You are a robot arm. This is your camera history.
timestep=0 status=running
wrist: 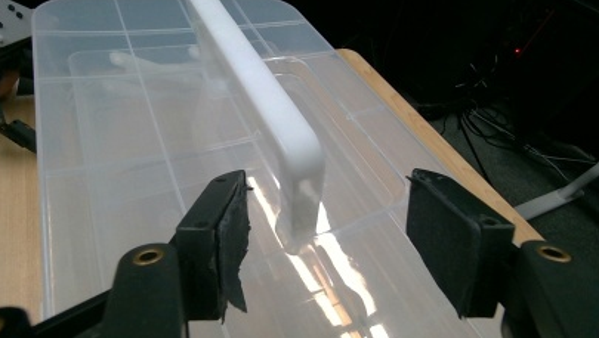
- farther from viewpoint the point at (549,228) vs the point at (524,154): The point at (524,154)
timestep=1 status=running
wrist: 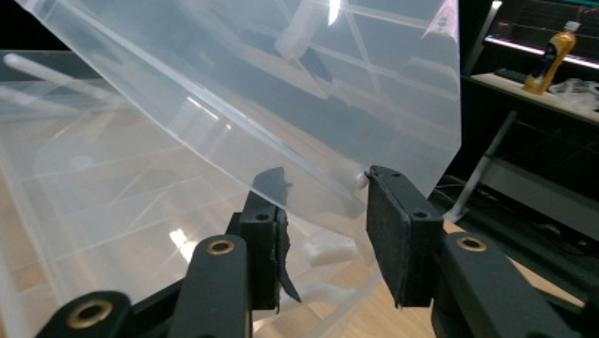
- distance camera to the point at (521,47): 1.32 m
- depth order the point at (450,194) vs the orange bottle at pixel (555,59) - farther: The point at (450,194)
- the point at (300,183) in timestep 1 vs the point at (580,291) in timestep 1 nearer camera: The point at (300,183) in timestep 1
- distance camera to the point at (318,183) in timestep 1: 0.10 m
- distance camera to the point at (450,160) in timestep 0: 0.46 m
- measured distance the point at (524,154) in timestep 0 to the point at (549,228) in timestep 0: 0.45 m
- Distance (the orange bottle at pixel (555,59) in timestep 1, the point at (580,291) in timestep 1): 1.03 m
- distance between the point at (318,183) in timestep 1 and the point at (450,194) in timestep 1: 1.97 m
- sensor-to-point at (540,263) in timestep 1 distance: 1.48 m
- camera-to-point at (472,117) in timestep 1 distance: 1.73 m
